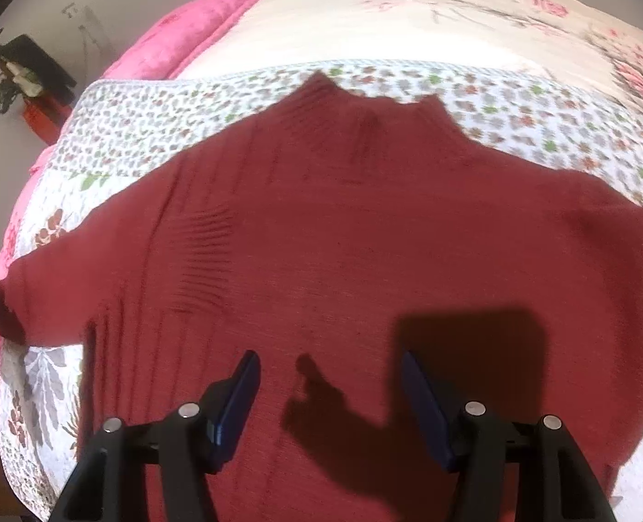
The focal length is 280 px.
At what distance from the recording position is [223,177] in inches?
8.25

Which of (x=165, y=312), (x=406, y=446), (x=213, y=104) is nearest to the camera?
(x=406, y=446)

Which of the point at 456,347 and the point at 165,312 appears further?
the point at 165,312

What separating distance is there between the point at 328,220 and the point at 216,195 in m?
0.093

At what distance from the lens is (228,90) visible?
0.281 meters

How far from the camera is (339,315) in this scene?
0.161 m

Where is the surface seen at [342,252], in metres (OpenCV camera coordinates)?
(0.013, -0.005, 0.173)

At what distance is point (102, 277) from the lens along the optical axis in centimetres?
21.9

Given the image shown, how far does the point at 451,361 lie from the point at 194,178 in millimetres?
236

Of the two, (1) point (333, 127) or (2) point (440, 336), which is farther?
(1) point (333, 127)

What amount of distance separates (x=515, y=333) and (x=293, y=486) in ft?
0.532

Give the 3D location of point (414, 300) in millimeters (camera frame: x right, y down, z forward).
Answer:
(53, 22, 154)

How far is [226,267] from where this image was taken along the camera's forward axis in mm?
189

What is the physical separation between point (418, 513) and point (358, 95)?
12.73 inches

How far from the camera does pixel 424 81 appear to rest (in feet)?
0.701

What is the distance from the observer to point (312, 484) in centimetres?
12.9

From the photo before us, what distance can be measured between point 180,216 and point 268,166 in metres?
0.085

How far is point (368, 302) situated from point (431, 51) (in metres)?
0.274

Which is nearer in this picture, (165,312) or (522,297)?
(522,297)

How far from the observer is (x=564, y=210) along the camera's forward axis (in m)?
0.135

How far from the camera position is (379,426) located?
0.443 feet

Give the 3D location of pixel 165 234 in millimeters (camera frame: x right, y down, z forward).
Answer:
(-131, -24, 211)

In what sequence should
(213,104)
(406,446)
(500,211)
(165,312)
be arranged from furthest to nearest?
(213,104) > (165,312) > (500,211) > (406,446)
